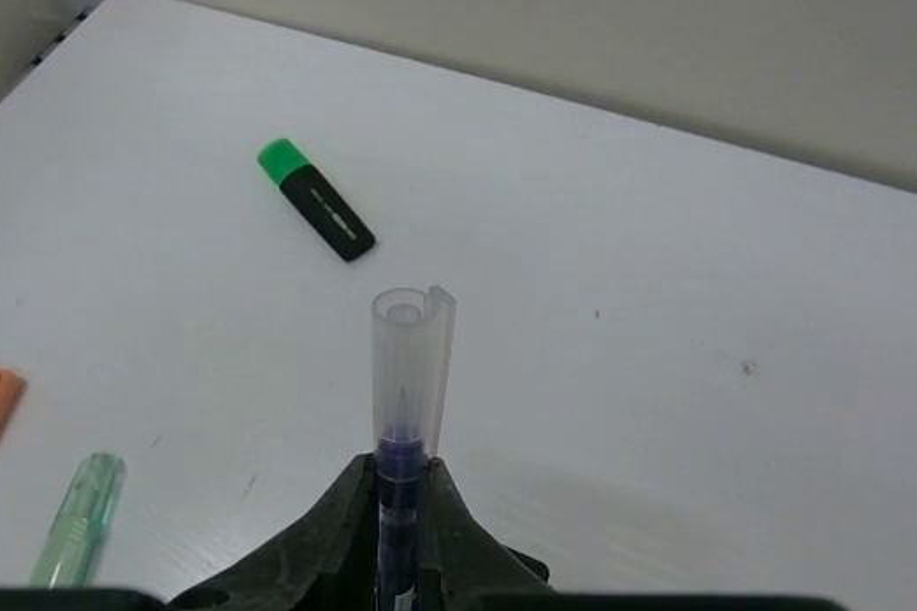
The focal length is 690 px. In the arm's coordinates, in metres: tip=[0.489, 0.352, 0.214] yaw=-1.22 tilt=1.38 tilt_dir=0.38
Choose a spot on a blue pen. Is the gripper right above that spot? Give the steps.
Blue pen: pixel (415, 425)
Going straight down, the gripper lands at: (397, 475)
Error right in the picture ≈ 0.006 m
Error up in the picture ≈ 0.006 m
Picture right, in the arm's axes = (cos(yaw), sin(yaw)) = (cos(-1.22), sin(-1.22)) = (0.344, -0.939)
Picture up, in the arm's axes = (-sin(yaw), cos(yaw)) = (0.939, 0.344)
Move = error right * picture right + error up * picture up = 0.006 * (0.344, -0.939) + 0.006 * (0.939, 0.344) = (0.008, -0.004) m
New position = tip + move = (0.489, 0.352) + (0.008, -0.004) = (0.497, 0.348) m
Distance to move = sqrt(0.008^2 + (-0.004)^2) = 0.009 m
Lined up (within 0.02 m)? 0.009 < 0.02, so yes
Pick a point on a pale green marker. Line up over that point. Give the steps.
Pale green marker: pixel (67, 559)
Going straight down, the gripper lands at: (397, 475)
Error right in the picture ≈ -0.205 m
Error up in the picture ≈ 0.037 m (as if seen from straight overhead; perspective puts the point's pixel below the landing spot)
Picture right, in the arm's axes = (cos(yaw), sin(yaw)) = (cos(-1.22), sin(-1.22)) = (0.344, -0.939)
Picture up, in the arm's axes = (-sin(yaw), cos(yaw)) = (0.939, 0.344)
Move = error right * picture right + error up * picture up = -0.205 * (0.344, -0.939) + 0.037 * (0.939, 0.344) = (-0.036, 0.205) m
New position = tip + move = (0.489, 0.352) + (-0.036, 0.205) = (0.453, 0.557) m
Distance to move = sqrt((-0.036)^2 + 0.205^2) = 0.208 m
Lined up already (within 0.02 m)? 0.208 >= 0.02, so no
